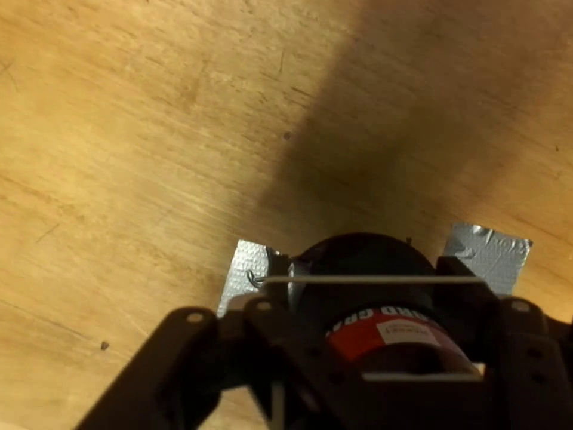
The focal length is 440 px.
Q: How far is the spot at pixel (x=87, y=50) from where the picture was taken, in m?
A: 0.226 metres
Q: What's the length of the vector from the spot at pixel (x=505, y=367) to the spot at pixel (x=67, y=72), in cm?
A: 23.6 centimetres
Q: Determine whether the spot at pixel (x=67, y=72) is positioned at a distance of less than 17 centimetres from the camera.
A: no
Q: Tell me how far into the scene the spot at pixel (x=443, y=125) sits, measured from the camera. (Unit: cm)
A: 23.7 centimetres
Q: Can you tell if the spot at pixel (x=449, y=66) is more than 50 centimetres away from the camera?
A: no
